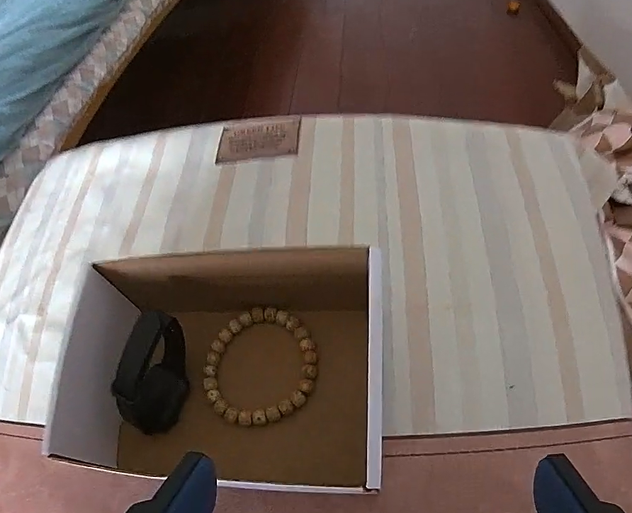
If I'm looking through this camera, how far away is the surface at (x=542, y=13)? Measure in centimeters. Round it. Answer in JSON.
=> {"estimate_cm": 133}
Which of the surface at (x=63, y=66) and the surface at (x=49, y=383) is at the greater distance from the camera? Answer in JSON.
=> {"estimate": "surface at (x=63, y=66)"}
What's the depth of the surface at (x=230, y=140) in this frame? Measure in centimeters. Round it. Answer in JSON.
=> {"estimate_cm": 39}
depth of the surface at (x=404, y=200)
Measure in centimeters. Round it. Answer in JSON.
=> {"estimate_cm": 32}
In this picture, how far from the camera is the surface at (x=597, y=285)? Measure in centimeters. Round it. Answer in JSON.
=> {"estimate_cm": 26}
